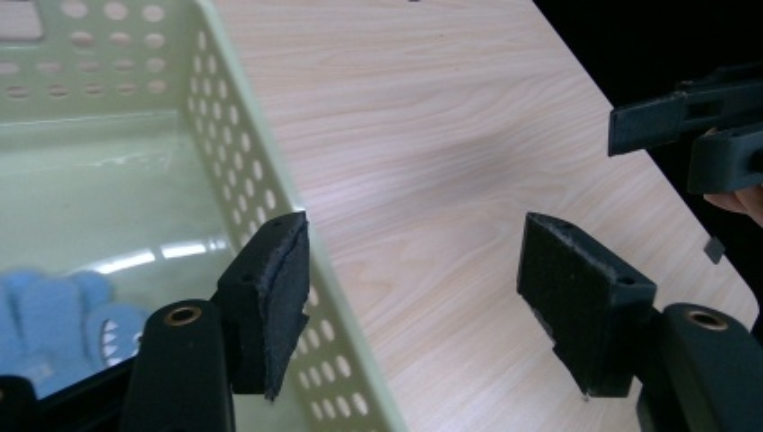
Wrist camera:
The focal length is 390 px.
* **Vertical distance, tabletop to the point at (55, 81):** 3 cm
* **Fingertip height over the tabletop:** 13 cm
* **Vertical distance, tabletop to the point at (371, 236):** 0 cm
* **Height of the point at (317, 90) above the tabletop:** 0 cm
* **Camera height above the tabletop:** 22 cm
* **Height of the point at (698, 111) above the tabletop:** 15 cm
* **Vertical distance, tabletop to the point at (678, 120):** 15 cm
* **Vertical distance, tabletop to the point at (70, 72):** 3 cm
